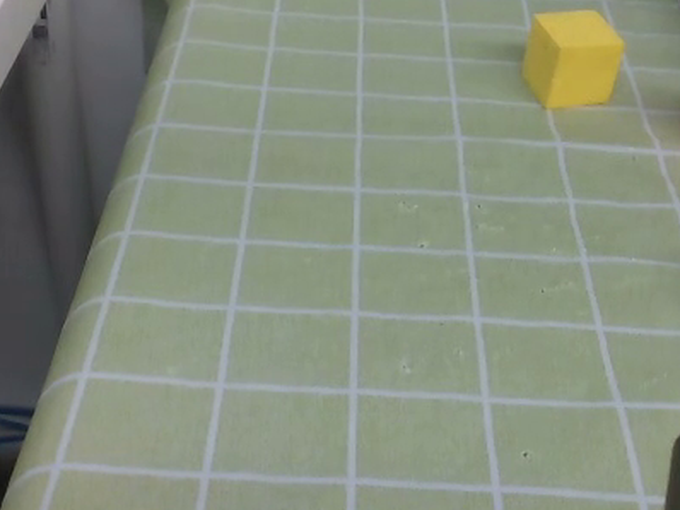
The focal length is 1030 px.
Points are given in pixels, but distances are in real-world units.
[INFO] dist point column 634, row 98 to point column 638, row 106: 0.4 in
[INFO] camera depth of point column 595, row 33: 21.3 in
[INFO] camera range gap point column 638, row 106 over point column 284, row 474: 8.0 in
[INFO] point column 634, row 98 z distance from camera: 22.3 in
